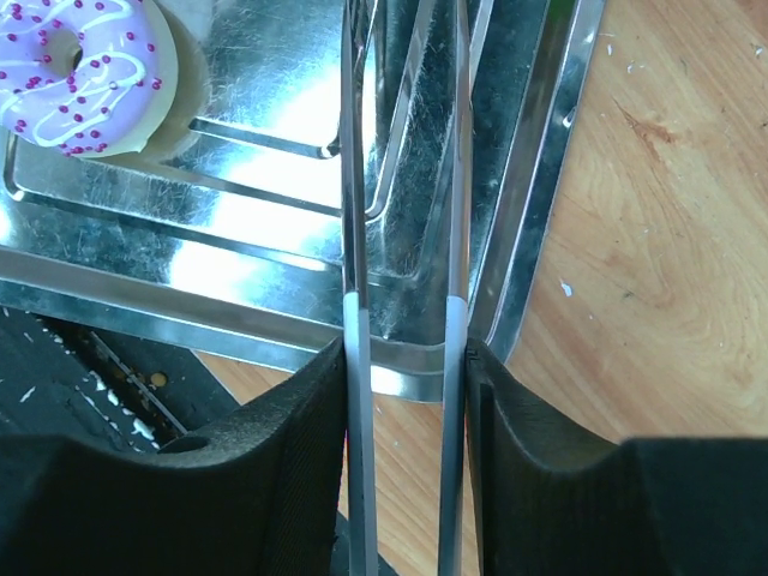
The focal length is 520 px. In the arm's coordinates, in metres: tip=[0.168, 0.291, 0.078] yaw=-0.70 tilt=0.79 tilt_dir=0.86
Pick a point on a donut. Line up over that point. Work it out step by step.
Donut: pixel (70, 60)
Going straight down, the gripper lands at: (415, 319)
Offset right in the image ≈ -0.125 m
Offset up in the image ≈ 0.097 m
Image right, in the arm's axes = (cos(yaw), sin(yaw)) = (cos(-0.70), sin(-0.70)) = (0.765, -0.644)
Image up, in the arm's axes = (-sin(yaw), cos(yaw)) = (0.644, 0.765)
Move = offset right · image right + offset up · image up = -0.125 · (0.765, -0.644) + 0.097 · (0.644, 0.765) = (-0.033, 0.155) m
Target = tip + move = (0.168, 0.291) + (-0.033, 0.155) = (0.135, 0.446) m
Length of the move = √((-0.033)² + 0.155²) = 0.158 m
Lined up before the move (within 0.02 m)? 0.158 ≥ 0.02, so no
